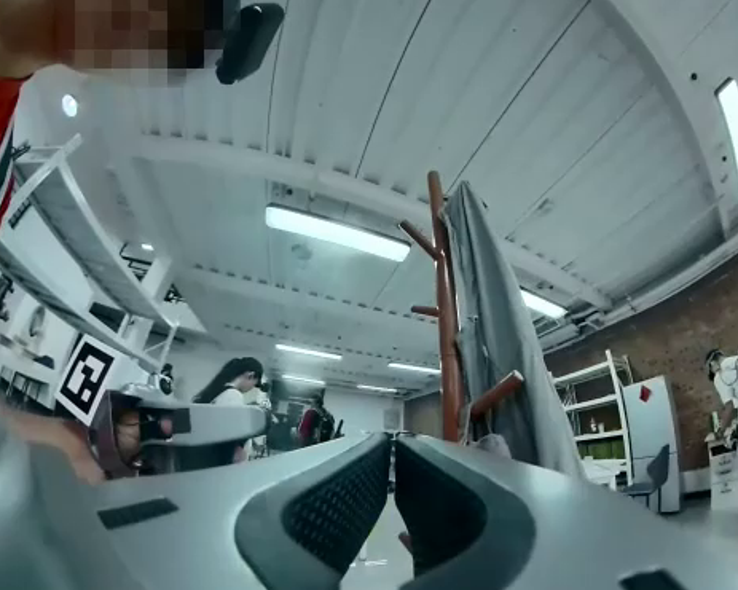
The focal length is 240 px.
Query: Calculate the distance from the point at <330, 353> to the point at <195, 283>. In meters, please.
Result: distance from the point at <330, 353> to the point at <195, 283> is roughly 2.549 meters
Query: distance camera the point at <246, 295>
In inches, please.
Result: In this image, the depth of the point at <246, 295> is roughly 132.6 inches.
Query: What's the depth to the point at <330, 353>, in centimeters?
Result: In this image, the depth of the point at <330, 353> is roughly 430.5 centimeters.
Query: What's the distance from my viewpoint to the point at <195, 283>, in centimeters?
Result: The estimated depth of the point at <195, 283> from the camera is 341.6 centimeters.
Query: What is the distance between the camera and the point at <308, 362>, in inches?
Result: The camera is separated from the point at <308, 362> by 184.3 inches.
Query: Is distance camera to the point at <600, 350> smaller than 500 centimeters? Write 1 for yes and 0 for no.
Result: 1
